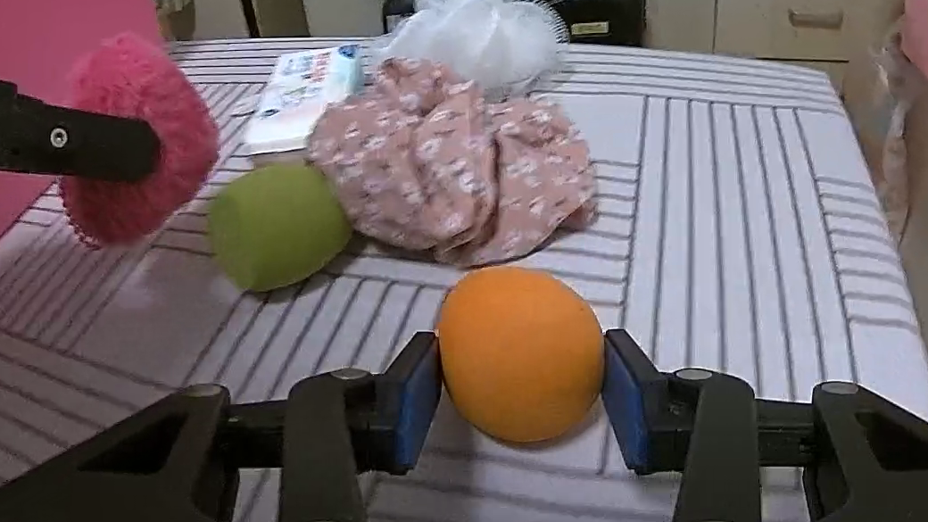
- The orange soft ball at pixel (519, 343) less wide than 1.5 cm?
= no
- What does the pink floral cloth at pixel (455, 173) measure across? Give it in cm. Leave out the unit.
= 5.4
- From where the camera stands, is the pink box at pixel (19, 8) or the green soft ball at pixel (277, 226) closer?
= green soft ball
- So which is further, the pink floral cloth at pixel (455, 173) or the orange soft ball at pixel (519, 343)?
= pink floral cloth
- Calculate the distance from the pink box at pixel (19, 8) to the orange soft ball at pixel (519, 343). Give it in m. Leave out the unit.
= 0.288
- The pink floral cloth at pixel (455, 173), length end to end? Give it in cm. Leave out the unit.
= 10.0
